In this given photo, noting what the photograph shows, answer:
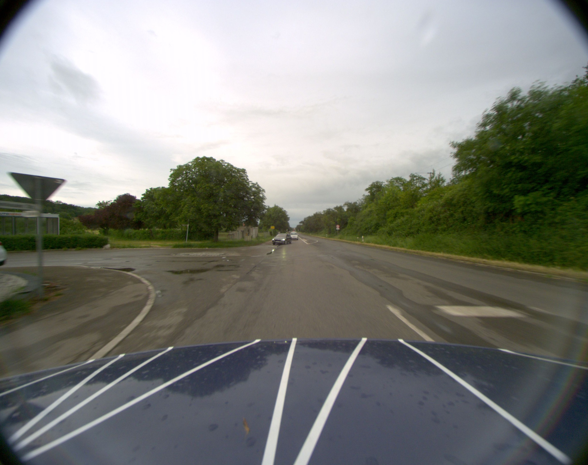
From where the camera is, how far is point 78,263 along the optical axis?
11256 millimetres

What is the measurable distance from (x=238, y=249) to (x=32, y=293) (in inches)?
578

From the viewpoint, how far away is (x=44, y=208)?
4925mm

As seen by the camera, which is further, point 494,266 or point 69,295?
point 494,266

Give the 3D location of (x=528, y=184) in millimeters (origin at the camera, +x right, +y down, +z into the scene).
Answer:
(11666, -2516, 10316)

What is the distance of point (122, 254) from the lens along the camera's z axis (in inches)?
601

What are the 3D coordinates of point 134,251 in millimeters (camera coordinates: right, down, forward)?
(-13384, 1358, 17178)

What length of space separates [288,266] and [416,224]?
16944mm

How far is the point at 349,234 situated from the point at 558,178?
3168 centimetres

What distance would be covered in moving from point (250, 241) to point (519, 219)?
24.9 meters

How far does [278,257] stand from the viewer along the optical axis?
537 inches

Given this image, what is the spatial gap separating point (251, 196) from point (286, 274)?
55.5 ft

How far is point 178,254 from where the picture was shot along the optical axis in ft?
49.1

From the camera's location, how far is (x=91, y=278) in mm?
7722

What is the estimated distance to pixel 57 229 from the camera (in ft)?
68.4

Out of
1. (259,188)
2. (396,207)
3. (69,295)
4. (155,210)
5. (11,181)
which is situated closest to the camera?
(11,181)

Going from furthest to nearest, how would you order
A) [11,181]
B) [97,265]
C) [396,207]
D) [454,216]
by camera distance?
[396,207] > [454,216] > [97,265] > [11,181]

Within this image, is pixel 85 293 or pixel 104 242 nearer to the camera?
pixel 85 293

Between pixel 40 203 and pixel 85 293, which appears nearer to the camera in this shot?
pixel 40 203

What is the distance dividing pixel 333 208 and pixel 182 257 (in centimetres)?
4533

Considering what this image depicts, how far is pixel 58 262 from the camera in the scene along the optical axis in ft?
38.6

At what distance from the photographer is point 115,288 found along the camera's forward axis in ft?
20.9

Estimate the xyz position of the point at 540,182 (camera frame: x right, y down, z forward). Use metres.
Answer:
(12.07, -2.55, 10.17)
